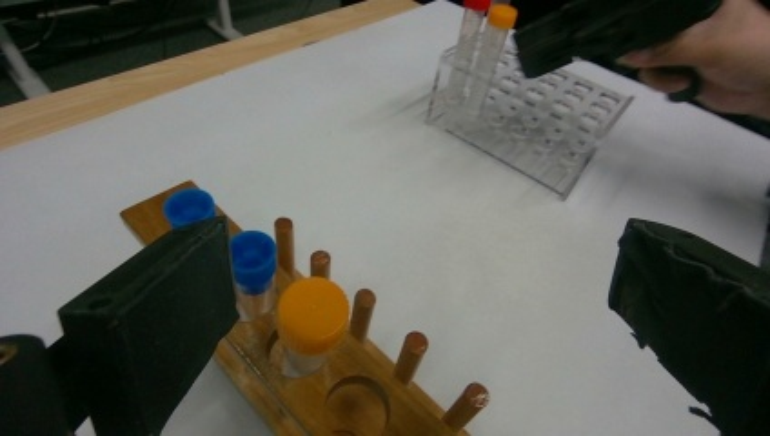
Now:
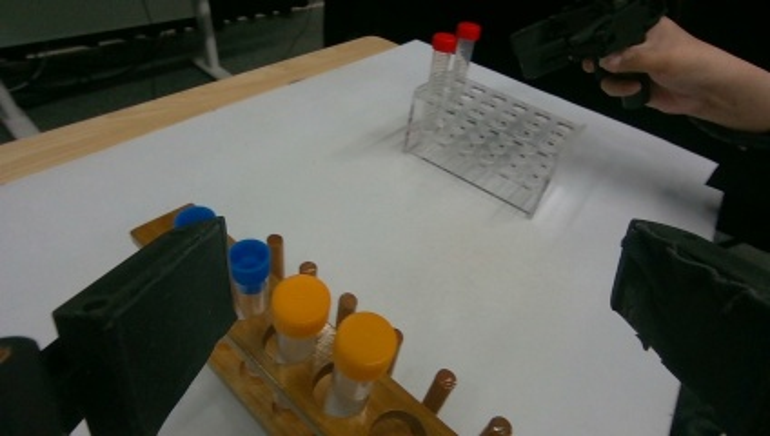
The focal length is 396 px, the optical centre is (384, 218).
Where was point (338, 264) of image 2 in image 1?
[354, 247]
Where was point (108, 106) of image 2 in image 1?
[120, 68]
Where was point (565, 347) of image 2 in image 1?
[601, 347]
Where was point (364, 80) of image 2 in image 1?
[383, 43]
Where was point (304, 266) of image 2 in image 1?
[315, 255]
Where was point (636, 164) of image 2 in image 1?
[682, 141]
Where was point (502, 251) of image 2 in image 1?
[532, 236]
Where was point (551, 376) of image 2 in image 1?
[585, 379]
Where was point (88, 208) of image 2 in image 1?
[87, 179]
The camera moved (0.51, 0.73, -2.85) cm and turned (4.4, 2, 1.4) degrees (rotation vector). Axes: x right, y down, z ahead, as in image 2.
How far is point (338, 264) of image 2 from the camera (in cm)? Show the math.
In image 1: (354, 247)
Lens distortion: small
With the camera's turn undone = (354, 247) rotated by (-4.4, -2, -1.4) degrees = (341, 279)
Parallax in y = 279 - 264 = 15 px
Pixels from centre = 279 - 218 = 61 px
Depth = (focal length · move down - pixels from centre · move ahead) / parallax = (396 · 0.73 - 61 · (-2.85)) / 15 = (289.08 - (-173.85)) / 15 = 462.93 / 15 = 30.9 cm
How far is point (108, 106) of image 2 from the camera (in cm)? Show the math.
In image 1: (120, 68)
Lens distortion: small
With the camera's turn undone = (120, 68) rotated by (-4.4, -2, -1.4) degrees = (103, 105)
Parallax in x = 103 - 108 = -5 px, too small to triangulate
Depth by eye ≈ 151.0 cm
